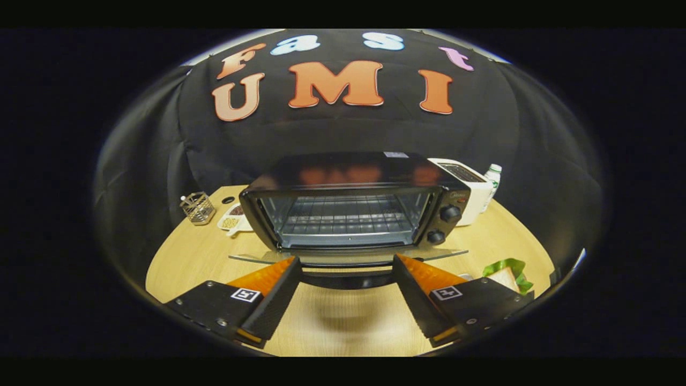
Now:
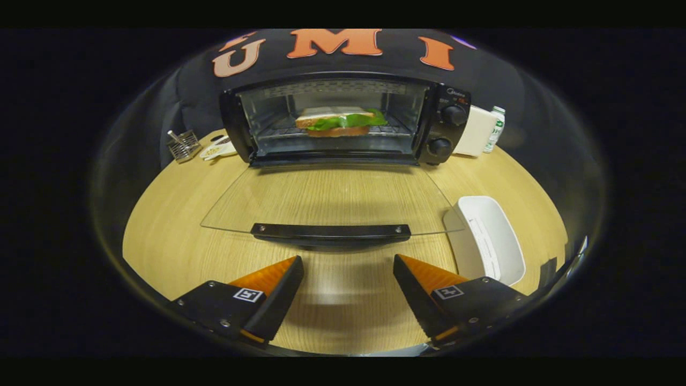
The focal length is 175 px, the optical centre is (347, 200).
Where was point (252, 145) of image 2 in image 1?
[277, 238]
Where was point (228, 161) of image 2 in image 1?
[249, 237]
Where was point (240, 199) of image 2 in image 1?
hidden
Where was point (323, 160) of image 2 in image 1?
[340, 253]
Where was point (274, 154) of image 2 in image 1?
[296, 247]
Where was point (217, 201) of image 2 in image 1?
hidden
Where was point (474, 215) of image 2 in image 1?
hidden
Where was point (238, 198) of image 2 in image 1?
hidden
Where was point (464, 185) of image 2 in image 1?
[457, 261]
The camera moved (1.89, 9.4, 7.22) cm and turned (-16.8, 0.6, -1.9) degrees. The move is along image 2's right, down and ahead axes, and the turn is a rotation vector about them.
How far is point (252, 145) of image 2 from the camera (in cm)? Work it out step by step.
In image 1: (277, 238)
Lens distortion: too large to triangulate
Depth by eye ≈ 25.9 cm
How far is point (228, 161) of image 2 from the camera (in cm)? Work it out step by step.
In image 1: (249, 237)
Lens distortion: too large to triangulate
Depth by eye ≈ 33.9 cm
